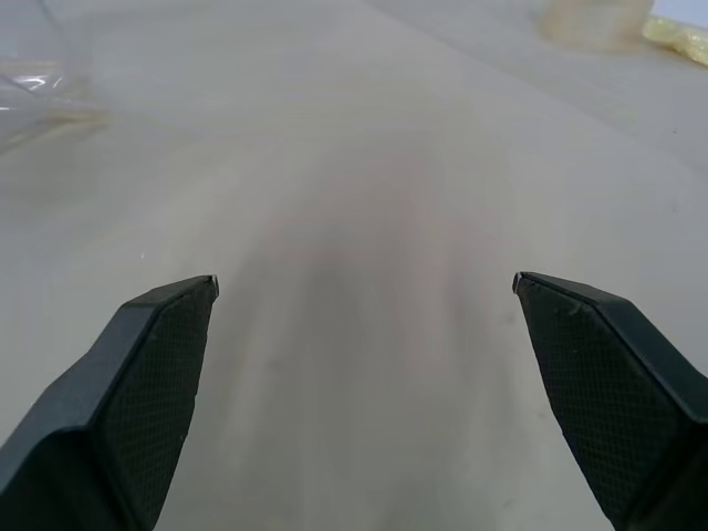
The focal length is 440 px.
What's the z-distance of the spot at pixel (586, 435) from the camera? [centimeters] Number only.
Answer:
7.4
What's the z-distance of the spot at pixel (612, 438) from the camera? [centimeters] Number only.
Answer:
6.8
What's the z-distance of the spot at pixel (304, 372) from the camera? [centimeters] Number only.
Answer:
14.4
What's the z-distance of the spot at pixel (587, 362) from the camera? [centimeters] Number only.
Answer:
7.4
What's the z-distance of the spot at pixel (623, 417) from the camera? [centimeters] Number only.
Answer:
6.6
What's the z-distance of the spot at pixel (412, 271) from the camera? [centimeters] Number only.
Answer:
18.2
Please tell me the depth of the spot at pixel (304, 465) as seen from the camera. [centimeters] Number only.
Answer:
11.9
